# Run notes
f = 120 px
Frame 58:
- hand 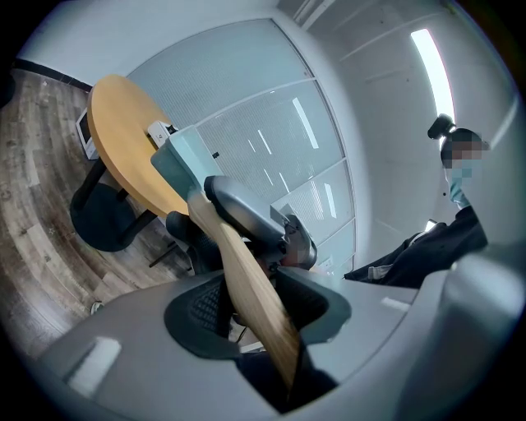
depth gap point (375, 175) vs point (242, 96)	2.6 ft
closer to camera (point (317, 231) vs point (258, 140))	point (258, 140)
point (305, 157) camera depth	4.3 ft
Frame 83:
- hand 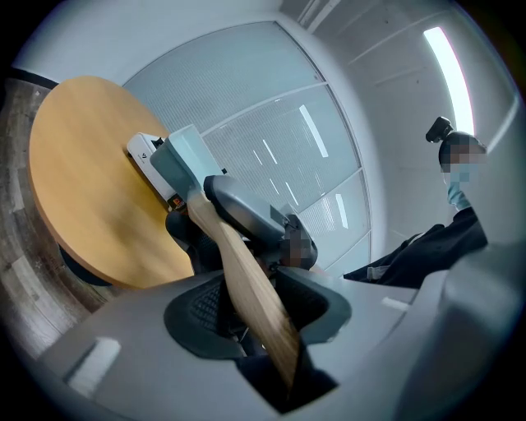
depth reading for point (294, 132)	3.3 ft
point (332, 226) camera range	4.6 ft
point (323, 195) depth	4.1 ft
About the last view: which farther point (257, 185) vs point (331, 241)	point (331, 241)
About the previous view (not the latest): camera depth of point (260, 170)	4.1 ft
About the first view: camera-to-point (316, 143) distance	4.2 ft
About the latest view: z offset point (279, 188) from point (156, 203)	2.8 ft
